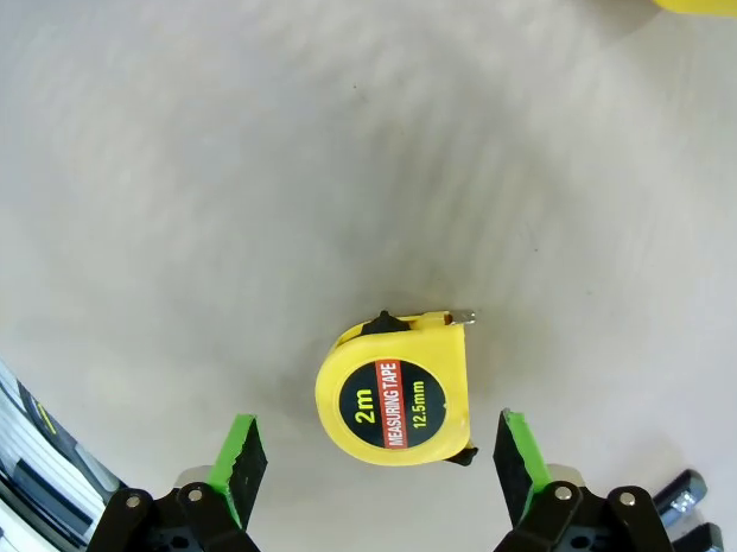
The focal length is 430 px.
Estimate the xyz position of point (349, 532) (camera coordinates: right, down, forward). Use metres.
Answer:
(-0.011, 0.144, 0.214)

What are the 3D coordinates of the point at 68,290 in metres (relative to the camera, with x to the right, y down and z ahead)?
(-0.144, 0.006, 0.172)

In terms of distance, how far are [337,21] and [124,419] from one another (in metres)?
0.215

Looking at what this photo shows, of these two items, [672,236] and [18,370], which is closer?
[672,236]

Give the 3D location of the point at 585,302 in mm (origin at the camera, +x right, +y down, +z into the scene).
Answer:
(86, 10, 155)

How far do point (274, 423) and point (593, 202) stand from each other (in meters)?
0.164

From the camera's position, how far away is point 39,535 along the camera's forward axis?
45.5 centimetres

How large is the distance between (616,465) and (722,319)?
0.093 m

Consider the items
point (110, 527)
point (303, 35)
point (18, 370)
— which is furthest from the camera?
point (18, 370)

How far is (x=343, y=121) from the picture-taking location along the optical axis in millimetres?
139

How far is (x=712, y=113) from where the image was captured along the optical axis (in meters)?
0.123

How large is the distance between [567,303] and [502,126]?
0.072m

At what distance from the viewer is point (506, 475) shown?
4.58 inches

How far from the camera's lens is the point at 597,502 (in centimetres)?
8.5

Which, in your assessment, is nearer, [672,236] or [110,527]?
[110,527]

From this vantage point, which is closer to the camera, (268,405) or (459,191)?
(459,191)

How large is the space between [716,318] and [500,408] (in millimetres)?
113

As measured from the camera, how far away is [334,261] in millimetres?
157

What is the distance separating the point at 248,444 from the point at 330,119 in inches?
4.23

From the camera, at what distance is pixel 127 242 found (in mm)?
161

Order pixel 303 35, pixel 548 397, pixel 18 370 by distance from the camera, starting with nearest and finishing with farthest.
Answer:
pixel 303 35 → pixel 548 397 → pixel 18 370

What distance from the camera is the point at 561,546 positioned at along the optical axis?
8.0 centimetres

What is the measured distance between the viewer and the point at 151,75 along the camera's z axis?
5.37 inches
